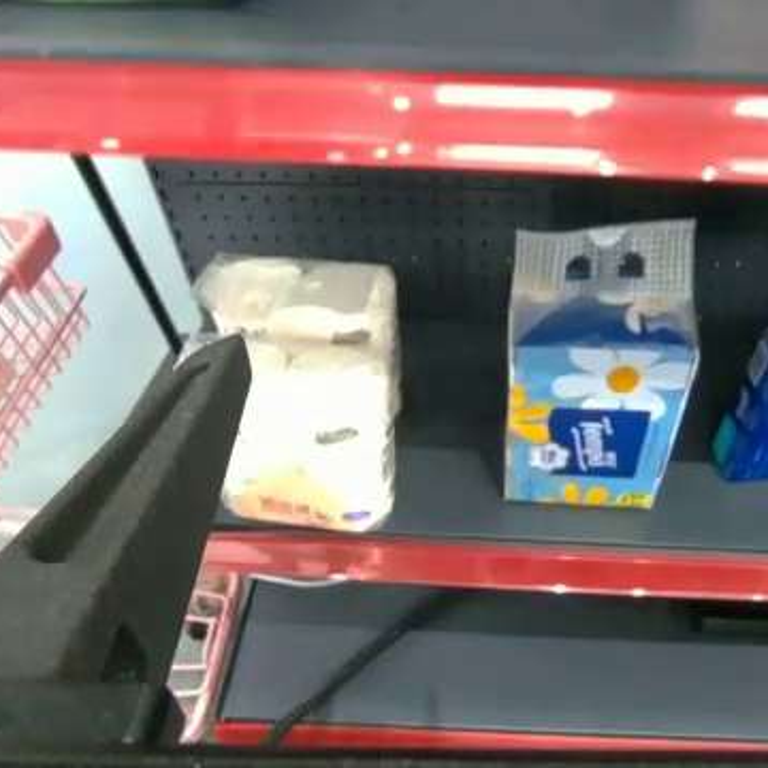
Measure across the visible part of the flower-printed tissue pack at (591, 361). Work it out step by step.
Actual size: about 13.2 cm
Edge pixels: (510, 360), (695, 364)
Apparent size = sqrt((695 - 510)^2 + (364 - 360)^2) = 185 px
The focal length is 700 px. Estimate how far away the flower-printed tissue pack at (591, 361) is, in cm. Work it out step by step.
Distance from the camera = focal length * actual size / apparent size = 700 * 13.2 / 185 = 49.9 cm
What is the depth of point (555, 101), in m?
0.31
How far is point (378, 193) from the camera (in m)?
0.69
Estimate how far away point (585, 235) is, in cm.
49.3
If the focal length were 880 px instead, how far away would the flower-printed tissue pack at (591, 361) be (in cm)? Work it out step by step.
Distance from the camera = focal length * actual size / apparent size = 880 * 13.2 / 185 = 62.8 cm
